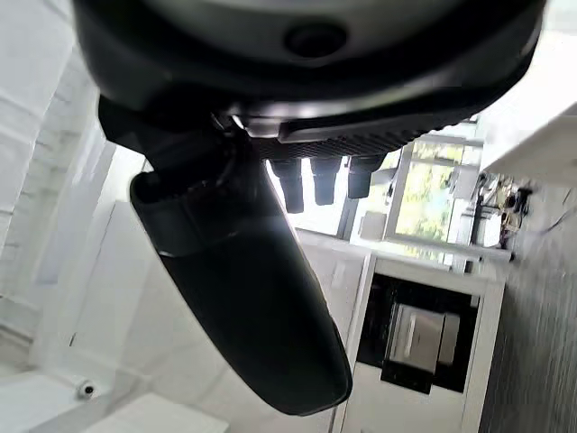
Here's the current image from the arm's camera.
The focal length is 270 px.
distance camera pixel [178, 268]
I need it in inches.
Answer: Approximately 2.8 in.
How far does the camera sit from pixel [251, 319] in inches?
Answer: Approximately 2.9 in.
What depth would a depth sensor at the camera report for pixel [475, 354] in inches?
Answer: Approximately 53.4 in.
In this picture, how far from the camera is pixel [288, 243] in inches?
Answer: Approximately 2.9 in.
